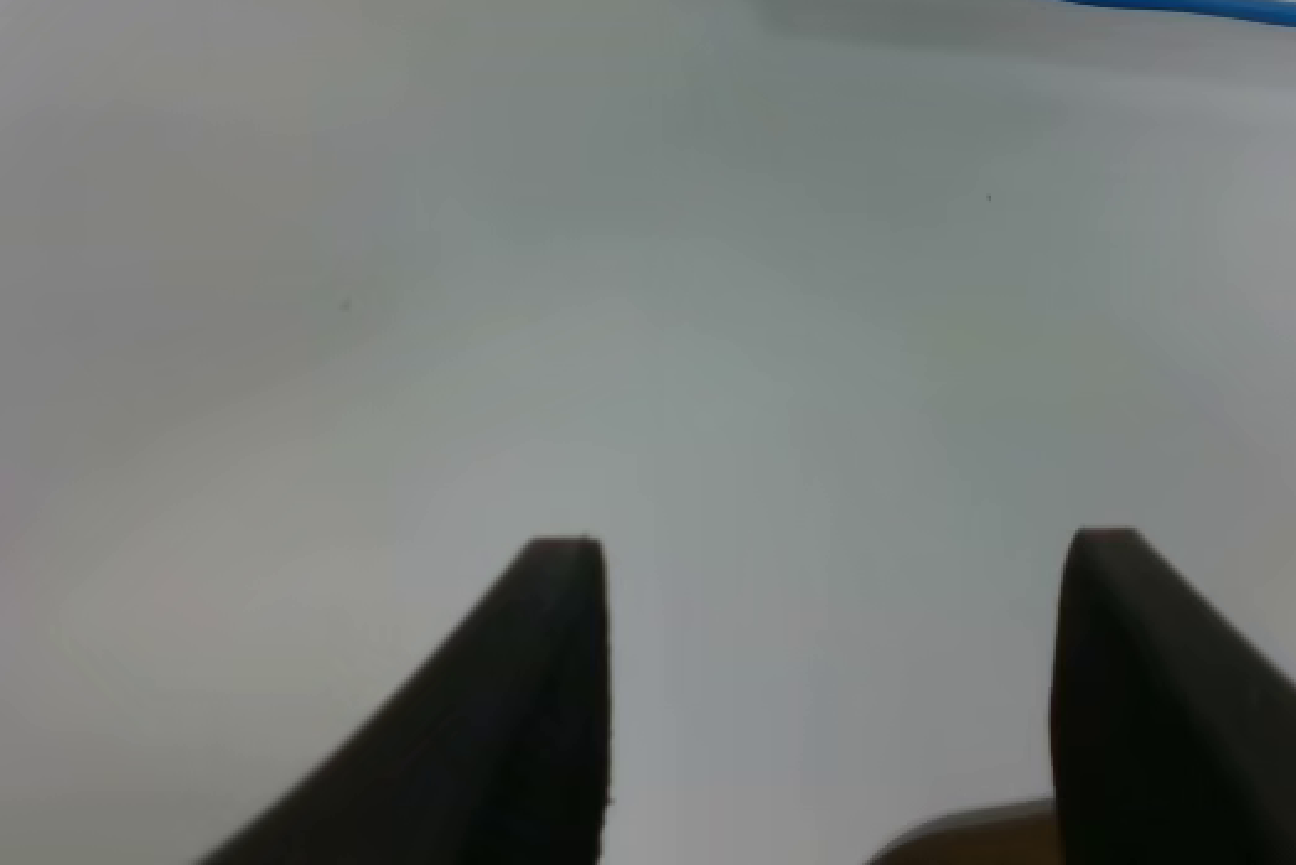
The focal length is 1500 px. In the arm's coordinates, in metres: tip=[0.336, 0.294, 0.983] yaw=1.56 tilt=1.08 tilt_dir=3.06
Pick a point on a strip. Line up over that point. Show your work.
Strip: pixel (1185, 1)
Going straight down, the gripper lands: below the picture
Error right in the picture ≈ 0.159 m
Error up in the picture ≈ 0.340 m
Picture right, in the arm's axes = (cos(yaw), sin(yaw)) = (cos(1.56), sin(1.56)) = (0.011, 1.000)
Picture up, in the arm's axes = (-sin(yaw), cos(yaw)) = (-1.000, 0.011)
Move = error right * picture right + error up * picture up = 0.159 * (0.011, 1.000) + 0.340 * (-1.000, 0.011) = (-0.338, 0.163) m
Goal = tip + move = (0.336, 0.294) + (-0.338, 0.163) = (-0.002, 0.457) m
Length of the move = sqrt((-0.338)^2 + 0.163^2) = 0.375 m
Lined up to begin with (within 0.02 m)? 0.375 >= 0.02, so no
